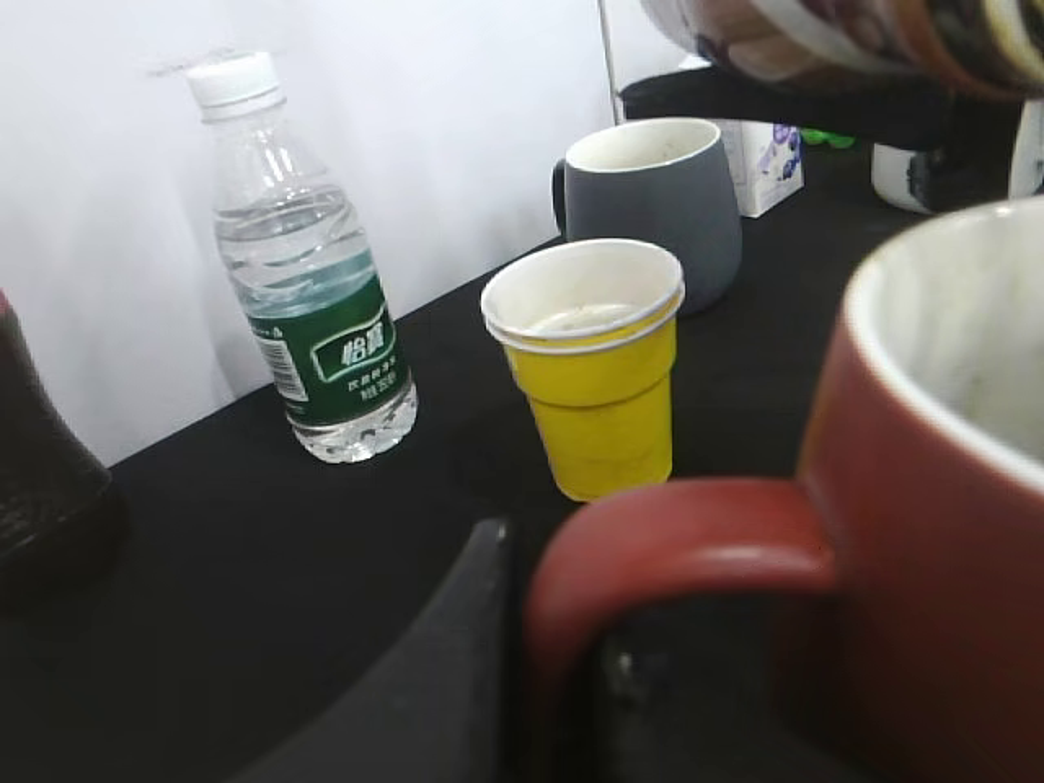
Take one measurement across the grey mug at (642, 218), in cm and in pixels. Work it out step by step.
Actual span ≈ 8.9 cm
Opposite edges: (567, 224), (738, 212)
Span in the image = √((738 − 567)² + (224 − 212)²) = 171 px
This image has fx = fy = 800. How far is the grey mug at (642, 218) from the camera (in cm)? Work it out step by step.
Distance = focal length × actual span / span in the image = 800 × 8.9 / 171 = 41.6 cm
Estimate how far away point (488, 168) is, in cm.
51.1
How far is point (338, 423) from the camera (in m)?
0.357
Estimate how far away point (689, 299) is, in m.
0.419
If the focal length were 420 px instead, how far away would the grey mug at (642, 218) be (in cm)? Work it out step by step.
Distance = focal length × actual span / span in the image = 420 × 8.9 / 171 = 21.9 cm
